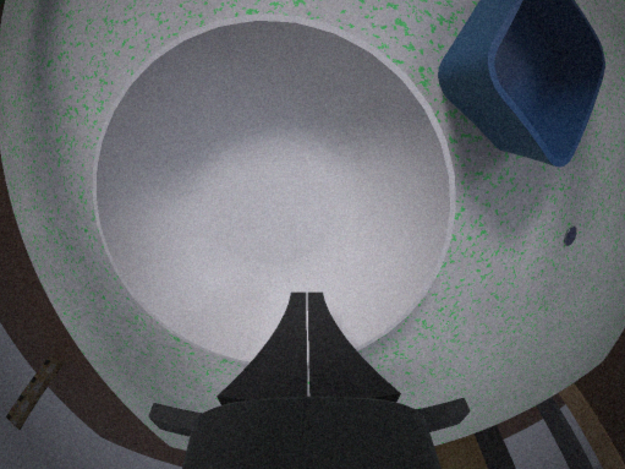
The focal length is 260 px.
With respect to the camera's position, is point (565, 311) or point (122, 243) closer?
point (122, 243)

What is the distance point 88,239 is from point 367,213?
8.22 inches

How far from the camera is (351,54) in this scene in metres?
0.082

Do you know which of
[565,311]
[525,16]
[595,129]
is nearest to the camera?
[525,16]

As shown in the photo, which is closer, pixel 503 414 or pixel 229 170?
pixel 229 170

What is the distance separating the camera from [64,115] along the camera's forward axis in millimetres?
115

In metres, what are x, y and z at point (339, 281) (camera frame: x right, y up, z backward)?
(0.016, -0.027, -0.153)

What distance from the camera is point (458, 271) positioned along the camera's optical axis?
167 mm

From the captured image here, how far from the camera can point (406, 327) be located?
0.616 ft

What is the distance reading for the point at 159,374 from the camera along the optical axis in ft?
0.731

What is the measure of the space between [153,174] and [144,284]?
63 mm

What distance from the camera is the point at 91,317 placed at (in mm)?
194

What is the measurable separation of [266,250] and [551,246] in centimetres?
23.3

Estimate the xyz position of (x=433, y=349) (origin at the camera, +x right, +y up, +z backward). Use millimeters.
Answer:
(106, -103, -202)

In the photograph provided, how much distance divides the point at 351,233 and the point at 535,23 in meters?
0.193

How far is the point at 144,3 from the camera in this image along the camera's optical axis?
0.091 m

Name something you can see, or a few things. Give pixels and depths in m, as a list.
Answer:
- coin (570, 235): 0.155 m
- tray (526, 67): 0.104 m
- bowl (273, 184): 0.137 m

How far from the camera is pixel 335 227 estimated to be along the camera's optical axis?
147 millimetres
